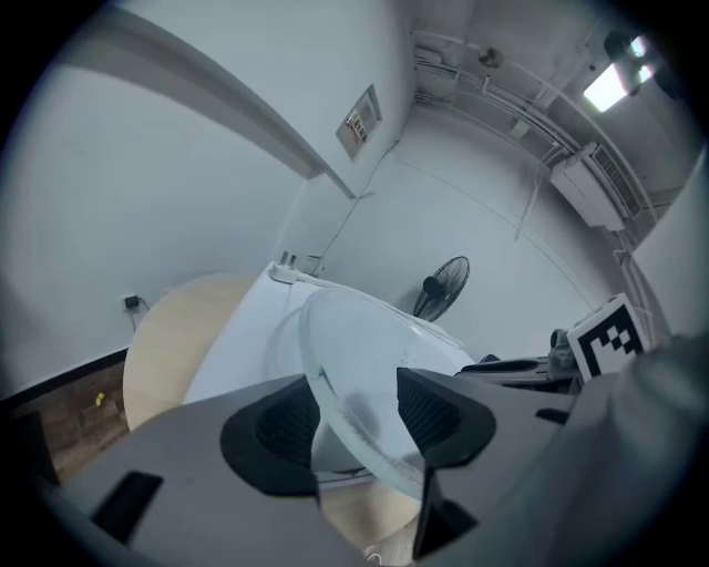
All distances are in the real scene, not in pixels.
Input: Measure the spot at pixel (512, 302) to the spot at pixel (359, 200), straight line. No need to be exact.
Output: about 2.1m
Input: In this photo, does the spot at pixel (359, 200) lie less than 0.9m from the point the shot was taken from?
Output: no
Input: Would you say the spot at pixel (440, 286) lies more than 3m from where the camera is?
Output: no
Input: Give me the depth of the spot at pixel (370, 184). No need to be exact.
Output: about 1.7m
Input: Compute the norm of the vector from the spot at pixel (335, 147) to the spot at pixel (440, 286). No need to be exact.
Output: about 1.5m
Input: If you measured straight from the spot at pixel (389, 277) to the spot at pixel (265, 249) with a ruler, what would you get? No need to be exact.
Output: about 1.3m
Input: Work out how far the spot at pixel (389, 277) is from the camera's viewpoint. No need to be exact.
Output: about 1.8m
